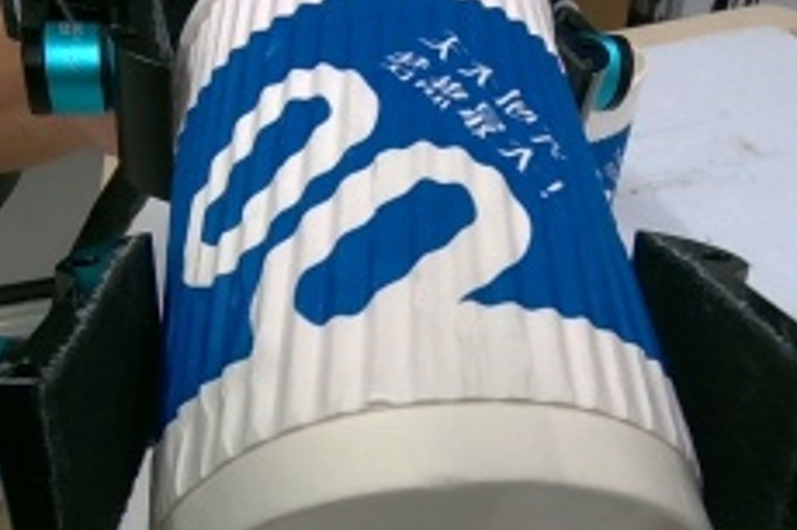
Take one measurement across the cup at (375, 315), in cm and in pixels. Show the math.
True size ≈ 5.6 cm
Edge pixels: (168, 315), (646, 315)
Size in pixels = 646 - 168 = 478 px
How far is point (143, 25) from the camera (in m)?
0.12
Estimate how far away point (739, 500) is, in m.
0.09
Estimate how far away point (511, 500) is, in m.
0.07
